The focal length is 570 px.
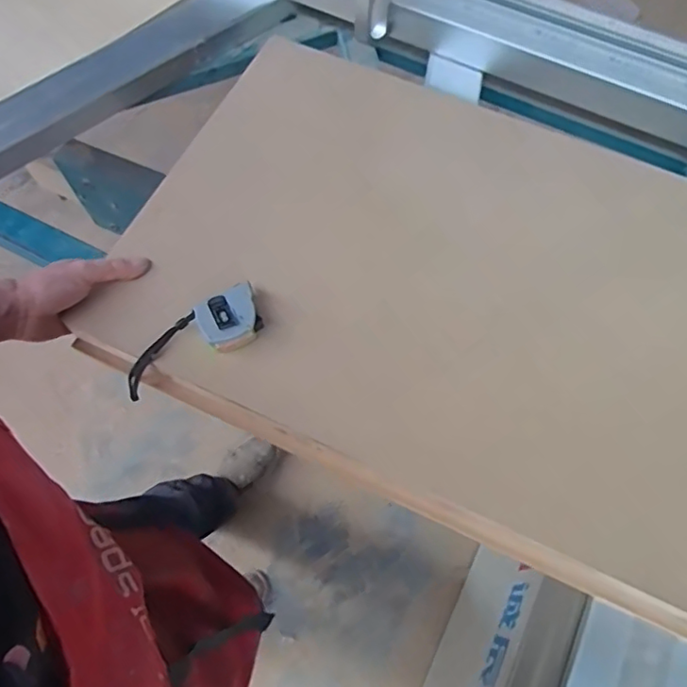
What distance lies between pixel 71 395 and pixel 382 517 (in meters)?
0.870

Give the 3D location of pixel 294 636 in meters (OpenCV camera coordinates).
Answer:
(-0.105, 0.633, 1.235)

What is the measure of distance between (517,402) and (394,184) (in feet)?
0.876

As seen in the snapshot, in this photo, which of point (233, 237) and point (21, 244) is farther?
point (21, 244)

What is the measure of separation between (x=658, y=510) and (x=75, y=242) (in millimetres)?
724

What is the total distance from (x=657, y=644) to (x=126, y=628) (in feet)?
1.502

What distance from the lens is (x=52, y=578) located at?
315 mm

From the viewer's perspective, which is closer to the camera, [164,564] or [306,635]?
[164,564]

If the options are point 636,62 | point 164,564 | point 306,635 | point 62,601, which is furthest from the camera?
point 306,635

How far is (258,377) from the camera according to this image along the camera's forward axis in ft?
1.814

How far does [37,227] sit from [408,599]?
3.432 feet

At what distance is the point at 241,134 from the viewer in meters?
0.645

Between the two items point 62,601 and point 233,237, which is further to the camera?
point 233,237

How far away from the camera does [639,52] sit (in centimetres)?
72.6

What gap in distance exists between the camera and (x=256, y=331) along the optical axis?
0.559 metres

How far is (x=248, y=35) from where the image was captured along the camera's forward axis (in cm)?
84.7

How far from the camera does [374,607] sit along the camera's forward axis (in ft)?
4.127

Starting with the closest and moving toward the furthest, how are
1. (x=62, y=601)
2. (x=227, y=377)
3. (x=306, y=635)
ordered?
(x=62, y=601), (x=227, y=377), (x=306, y=635)

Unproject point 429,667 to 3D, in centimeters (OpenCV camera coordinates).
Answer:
(18.6, 69.8, 123.2)

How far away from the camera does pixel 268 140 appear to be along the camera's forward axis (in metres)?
0.655

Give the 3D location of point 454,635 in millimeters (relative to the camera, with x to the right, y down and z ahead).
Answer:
(240, 632, 1237)

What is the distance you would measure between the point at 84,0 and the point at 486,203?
747 millimetres

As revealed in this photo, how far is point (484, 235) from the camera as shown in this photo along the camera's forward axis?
626mm
